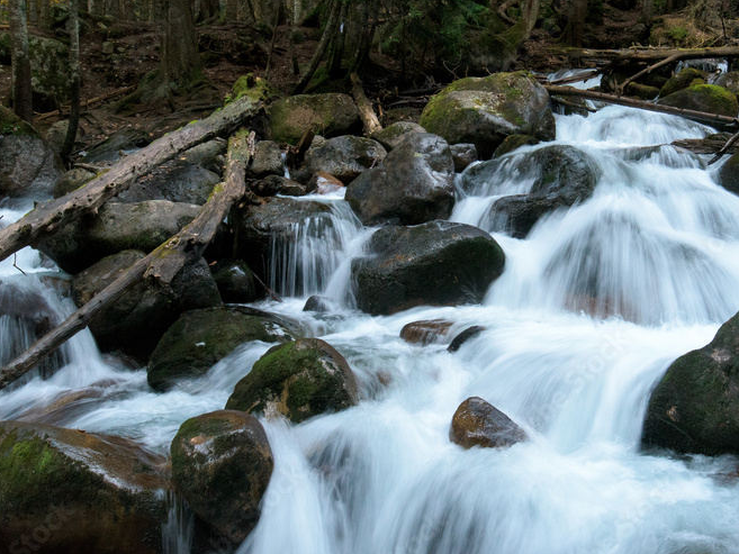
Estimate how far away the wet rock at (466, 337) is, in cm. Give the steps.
Edges: (447, 350), (482, 326)
Physical size: about 36.4 cm
Size in pixels = sqrt((482 - 447)^2 + (350 - 326)^2) = 42 px
Focal length: about 710 px
Distance = focal length * physical size / size in pixels = 710 * 36.4 / 42 = 615.3 cm
